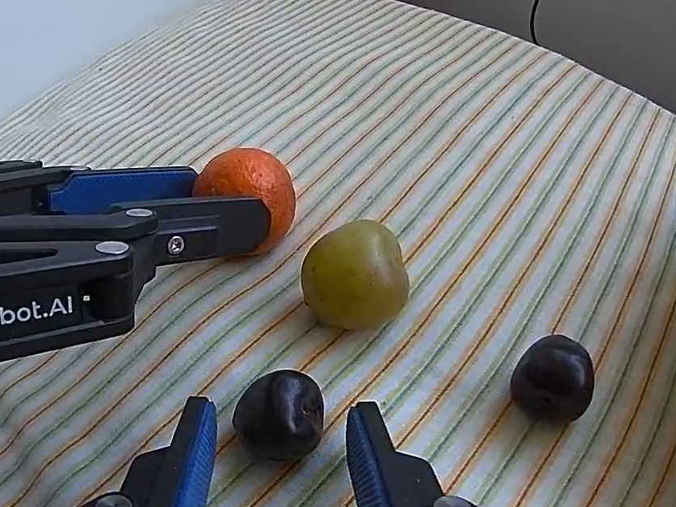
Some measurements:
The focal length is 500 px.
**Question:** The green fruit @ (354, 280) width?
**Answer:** 3 cm

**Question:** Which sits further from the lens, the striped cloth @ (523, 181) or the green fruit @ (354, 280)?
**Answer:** the striped cloth

